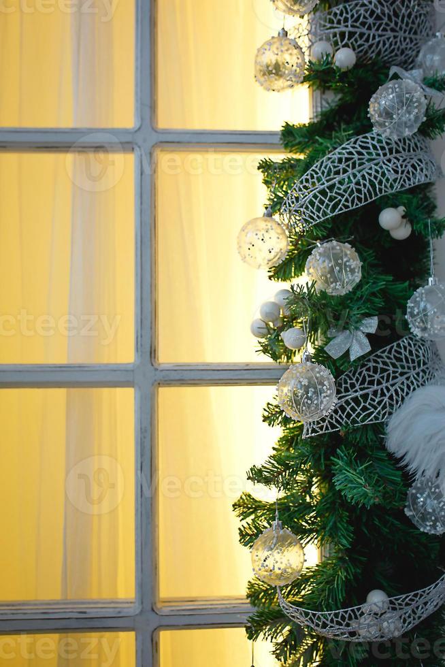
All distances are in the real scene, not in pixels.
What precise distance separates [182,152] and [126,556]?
722 millimetres

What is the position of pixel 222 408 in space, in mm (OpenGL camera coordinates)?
(-1, -133, -1028)

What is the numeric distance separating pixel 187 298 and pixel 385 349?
15.0 inches

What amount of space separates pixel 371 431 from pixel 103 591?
1.81 feet

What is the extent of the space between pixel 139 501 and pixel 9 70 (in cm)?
80

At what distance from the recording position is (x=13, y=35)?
104cm

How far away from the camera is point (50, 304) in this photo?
1024 mm

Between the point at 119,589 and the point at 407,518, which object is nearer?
the point at 407,518

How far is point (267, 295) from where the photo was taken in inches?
41.1

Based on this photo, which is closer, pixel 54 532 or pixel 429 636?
pixel 429 636

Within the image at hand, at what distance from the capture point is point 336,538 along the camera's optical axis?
782 millimetres

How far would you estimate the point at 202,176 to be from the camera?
1.05 m

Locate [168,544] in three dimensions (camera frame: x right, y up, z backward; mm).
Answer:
(-94, -368, -1013)

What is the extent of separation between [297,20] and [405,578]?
0.95 metres

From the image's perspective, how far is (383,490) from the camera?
72 cm

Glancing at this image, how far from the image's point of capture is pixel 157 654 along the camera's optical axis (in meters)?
1.00

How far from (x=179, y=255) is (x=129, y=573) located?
563mm

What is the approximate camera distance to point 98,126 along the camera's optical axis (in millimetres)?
1041

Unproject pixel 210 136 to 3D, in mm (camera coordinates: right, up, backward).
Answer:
(-21, 354, -1044)

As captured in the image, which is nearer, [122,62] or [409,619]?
[409,619]

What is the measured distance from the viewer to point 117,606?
996 millimetres
